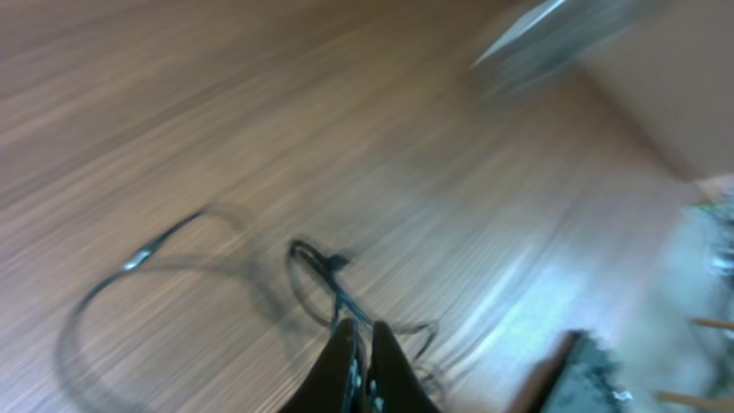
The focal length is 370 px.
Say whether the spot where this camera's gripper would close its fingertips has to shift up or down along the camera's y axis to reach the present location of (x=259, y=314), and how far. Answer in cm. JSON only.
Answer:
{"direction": "down", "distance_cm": 7.1}

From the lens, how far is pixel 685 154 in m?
0.618

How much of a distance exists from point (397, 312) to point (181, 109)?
0.320 m

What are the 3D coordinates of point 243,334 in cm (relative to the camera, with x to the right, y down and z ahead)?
(-11.8, 12.1, 35.3)

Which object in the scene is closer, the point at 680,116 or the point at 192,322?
the point at 192,322

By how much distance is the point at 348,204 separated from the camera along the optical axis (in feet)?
1.392

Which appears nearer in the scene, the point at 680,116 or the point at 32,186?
the point at 32,186

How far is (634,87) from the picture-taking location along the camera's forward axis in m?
0.605

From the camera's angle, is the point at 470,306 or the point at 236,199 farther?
the point at 470,306

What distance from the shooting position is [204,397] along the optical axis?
12.93 inches

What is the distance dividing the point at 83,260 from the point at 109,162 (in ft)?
0.319

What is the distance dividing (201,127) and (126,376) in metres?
0.247

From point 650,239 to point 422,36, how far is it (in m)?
0.460

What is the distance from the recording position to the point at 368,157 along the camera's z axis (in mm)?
450

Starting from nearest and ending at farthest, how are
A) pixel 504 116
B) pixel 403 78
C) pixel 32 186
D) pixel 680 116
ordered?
pixel 32 186 → pixel 403 78 → pixel 504 116 → pixel 680 116

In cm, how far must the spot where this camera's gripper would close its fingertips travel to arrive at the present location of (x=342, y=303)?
30.3

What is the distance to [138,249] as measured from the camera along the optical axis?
34.6cm

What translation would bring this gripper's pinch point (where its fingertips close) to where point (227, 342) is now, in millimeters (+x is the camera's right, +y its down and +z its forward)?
(-130, 93, 251)

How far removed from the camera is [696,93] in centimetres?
55.3

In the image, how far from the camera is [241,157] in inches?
15.84

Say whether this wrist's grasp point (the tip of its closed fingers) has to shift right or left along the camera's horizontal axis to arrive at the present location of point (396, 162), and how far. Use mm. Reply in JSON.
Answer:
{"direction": "right", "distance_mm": 36}

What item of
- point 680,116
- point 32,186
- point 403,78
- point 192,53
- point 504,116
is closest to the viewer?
point 32,186

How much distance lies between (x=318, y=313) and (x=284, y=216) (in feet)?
0.353

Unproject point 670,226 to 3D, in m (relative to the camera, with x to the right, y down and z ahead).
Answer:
(0.479, 0.030, 0.582)

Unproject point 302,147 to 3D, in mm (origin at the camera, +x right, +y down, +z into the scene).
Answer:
(-75, -69, 428)

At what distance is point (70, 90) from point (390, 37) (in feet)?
1.250

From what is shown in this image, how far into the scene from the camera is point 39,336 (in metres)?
0.306
